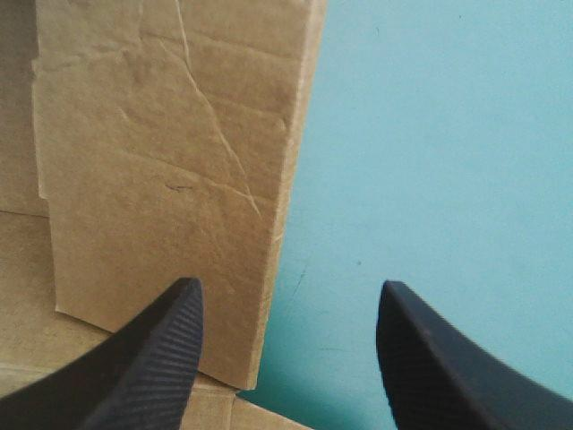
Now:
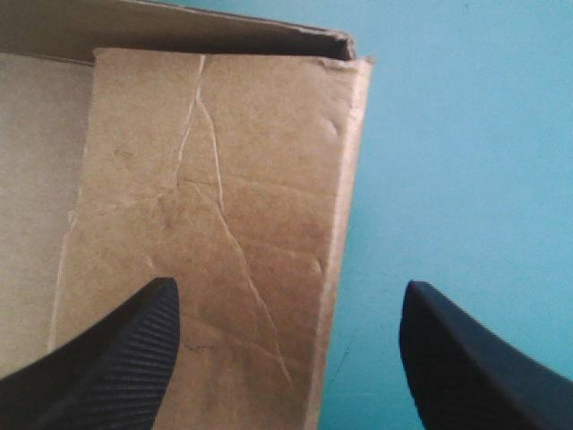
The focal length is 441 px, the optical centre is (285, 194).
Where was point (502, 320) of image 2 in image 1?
[423, 250]
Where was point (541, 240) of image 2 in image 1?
[445, 189]
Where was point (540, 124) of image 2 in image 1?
[434, 109]
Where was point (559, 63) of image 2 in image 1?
[442, 72]
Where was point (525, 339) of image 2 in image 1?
[443, 266]
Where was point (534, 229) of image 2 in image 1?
[439, 181]
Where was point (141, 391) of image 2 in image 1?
on the gripper
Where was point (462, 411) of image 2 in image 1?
on the gripper
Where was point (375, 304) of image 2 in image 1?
[325, 235]
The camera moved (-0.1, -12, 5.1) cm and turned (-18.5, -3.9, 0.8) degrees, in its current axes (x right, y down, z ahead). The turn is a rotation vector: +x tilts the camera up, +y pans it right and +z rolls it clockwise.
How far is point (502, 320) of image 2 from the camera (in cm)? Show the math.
In image 1: (423, 250)
Lens distortion: small
With the camera's turn undone = (423, 250) rotated by (18.5, 3.9, -0.8) degrees = (459, 103)
Shift in y = 103 - 320 = -217 px
Pixels from centre = 103 - 194 = -91 px
Depth = (focal length * move down - pixels from centre * move ahead) / shift = (441 * (-12) - (-91) * 5.1) / (-217) = (-5292 - (-464.1)) / (-217) = -4827.9 / (-217) = 22.2 cm
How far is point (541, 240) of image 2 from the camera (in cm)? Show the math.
In image 1: (445, 189)
Lens distortion: small
With the camera's turn undone = (445, 189) rotated by (18.5, 3.9, -0.8) degrees = (490, 36)
Shift in y = 36 - 240 = -204 px
Pixels from centre = 36 - 194 = -158 px
Depth = (focal length * move down - pixels from centre * move ahead) / shift = (441 * (-12) - (-158) * 5.1) / (-204) = (-5292 - (-805.8)) / (-204) = -4486.2 / (-204) = 22.0 cm
